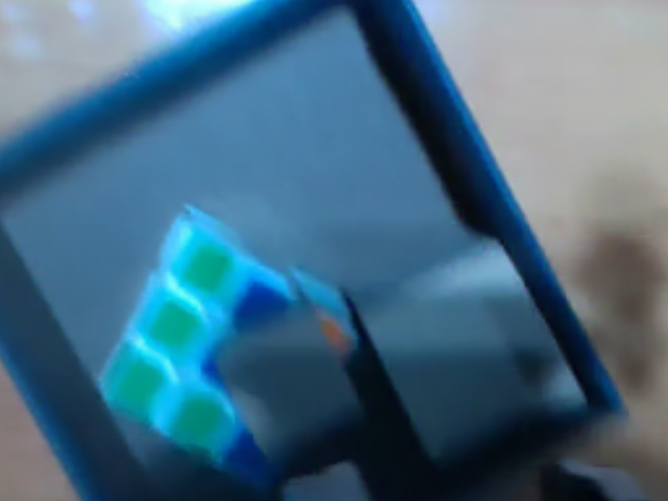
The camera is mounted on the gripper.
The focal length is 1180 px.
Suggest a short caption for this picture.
Blurry view of a colourful cube in a container
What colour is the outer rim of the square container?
Dark blue
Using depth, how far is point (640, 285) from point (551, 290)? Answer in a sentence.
It's about 8.4 centimetres.
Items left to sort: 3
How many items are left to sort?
There are 3 items left to sort.
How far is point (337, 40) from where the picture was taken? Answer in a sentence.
The depth is 38.7 centimetres.
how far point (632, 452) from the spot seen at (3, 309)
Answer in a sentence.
I'd say 21.6 centimetres.
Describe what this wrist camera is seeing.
A square, blue-rimmed container or frame with a grey interior sits at an angle on a pale, light brown surface. Inside it is what looks like a puzzle cube with coloured squares, partly covered by grey shapes that may be gripper fingers. The picture is blurry.
